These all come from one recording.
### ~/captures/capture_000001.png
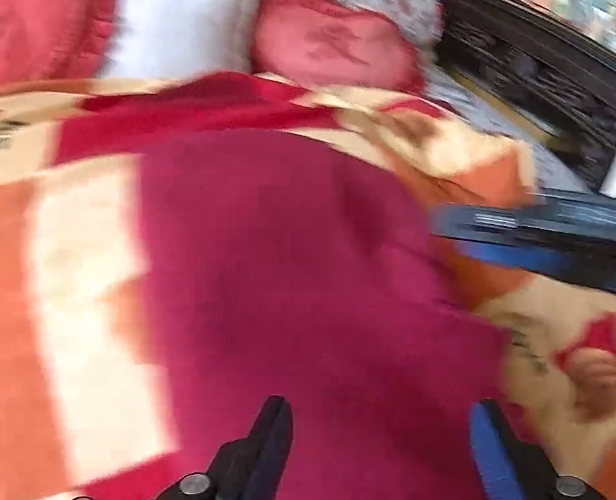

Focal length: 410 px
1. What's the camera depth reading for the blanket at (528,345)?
302 mm
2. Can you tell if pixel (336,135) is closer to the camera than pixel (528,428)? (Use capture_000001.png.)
no
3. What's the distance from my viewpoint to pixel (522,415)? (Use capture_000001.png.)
252 mm
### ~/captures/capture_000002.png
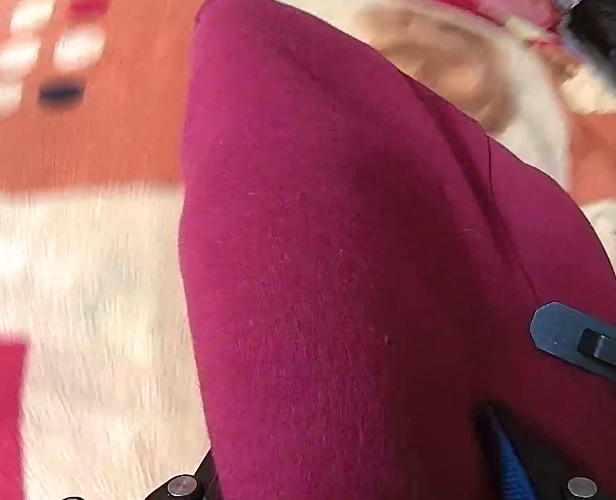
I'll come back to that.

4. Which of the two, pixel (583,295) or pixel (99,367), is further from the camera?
pixel (99,367)
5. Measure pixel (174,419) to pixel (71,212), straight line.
118 mm
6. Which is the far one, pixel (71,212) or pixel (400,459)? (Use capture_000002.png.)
pixel (71,212)
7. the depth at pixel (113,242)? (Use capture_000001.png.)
255 mm
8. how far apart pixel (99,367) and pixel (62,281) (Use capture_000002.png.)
47 mm
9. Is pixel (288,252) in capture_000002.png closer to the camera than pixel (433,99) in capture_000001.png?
yes
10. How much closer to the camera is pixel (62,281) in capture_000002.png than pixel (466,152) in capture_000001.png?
364 mm
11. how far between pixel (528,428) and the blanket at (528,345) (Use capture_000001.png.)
83 mm
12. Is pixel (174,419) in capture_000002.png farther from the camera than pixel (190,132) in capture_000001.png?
no
